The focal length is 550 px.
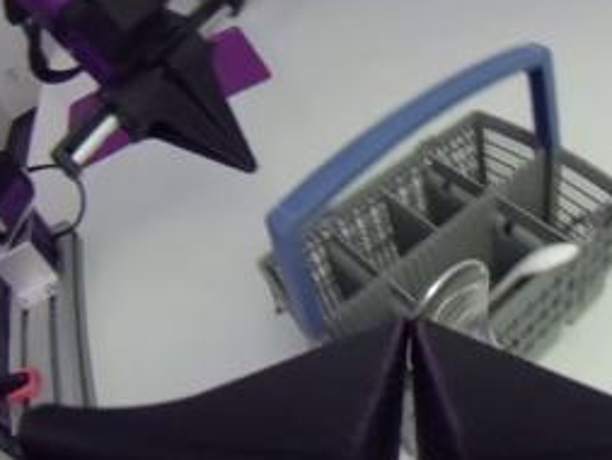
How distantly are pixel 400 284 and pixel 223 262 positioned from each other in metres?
0.259

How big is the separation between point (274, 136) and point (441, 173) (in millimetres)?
321

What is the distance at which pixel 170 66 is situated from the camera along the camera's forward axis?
1.043 ft

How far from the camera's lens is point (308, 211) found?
0.880ft

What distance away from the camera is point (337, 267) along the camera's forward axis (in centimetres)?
39.9

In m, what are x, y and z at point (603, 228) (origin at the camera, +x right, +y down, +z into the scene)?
(0.196, 0.002, 0.327)

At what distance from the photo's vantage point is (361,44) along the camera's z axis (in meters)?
0.796

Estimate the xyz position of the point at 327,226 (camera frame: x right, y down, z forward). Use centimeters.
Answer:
(1.5, -0.3, 39.2)

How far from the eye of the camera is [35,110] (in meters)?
2.790

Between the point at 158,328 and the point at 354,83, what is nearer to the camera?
the point at 158,328

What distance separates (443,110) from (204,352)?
320 mm

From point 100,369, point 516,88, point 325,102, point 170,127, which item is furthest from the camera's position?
point 325,102

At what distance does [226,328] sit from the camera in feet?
1.644

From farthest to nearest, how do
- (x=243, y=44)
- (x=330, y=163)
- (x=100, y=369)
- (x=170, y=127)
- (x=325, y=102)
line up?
(x=243, y=44) > (x=325, y=102) > (x=100, y=369) > (x=170, y=127) > (x=330, y=163)

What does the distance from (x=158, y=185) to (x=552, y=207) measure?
1.587 feet

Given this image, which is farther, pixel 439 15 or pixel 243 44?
pixel 243 44

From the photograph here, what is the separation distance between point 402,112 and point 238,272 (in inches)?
12.19

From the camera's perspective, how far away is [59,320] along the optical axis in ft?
1.691

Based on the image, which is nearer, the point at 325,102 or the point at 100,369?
the point at 100,369

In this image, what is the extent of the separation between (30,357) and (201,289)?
0.195m

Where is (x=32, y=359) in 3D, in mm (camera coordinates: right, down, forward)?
(-275, 129, 489)

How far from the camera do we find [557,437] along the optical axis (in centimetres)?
4.4

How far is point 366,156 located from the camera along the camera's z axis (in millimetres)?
272
